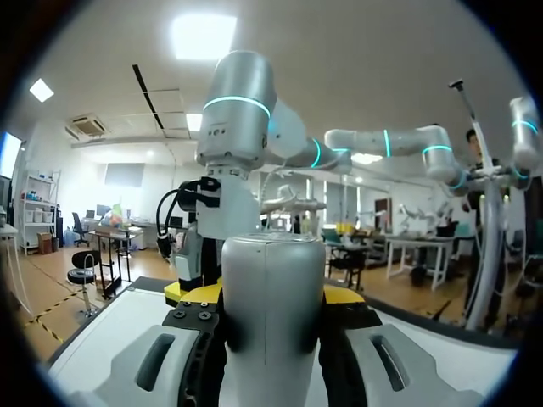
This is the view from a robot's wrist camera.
[request] Estimate, in the real 3D scene, the distance from the point at (336,108) to the point at (353,69). Tell me briefly.
[reply] Just about 87 centimeters.
[request] what is distance of the point at (355,127) to the camera
Tell me briefly.
[reply] Approximately 270 centimeters.
[request] Can you tell me which is farther away, the point at (245,153) or the point at (336,108)? Answer in a sentence.
[reply] My answer is the point at (336,108).
[request] Going by depth from the camera, is the point at (396,121) the nearer one relative to the point at (353,69)? Write 1 for yes and 0 for no.
[reply] 0
[request] depth from camera for the point at (325,233)
Tell me briefly.
[reply] Roughly 245 centimeters.
[request] distance from the point at (325,233) to the point at (355,127)? Tell me briefly.
[reply] Around 193 centimeters.
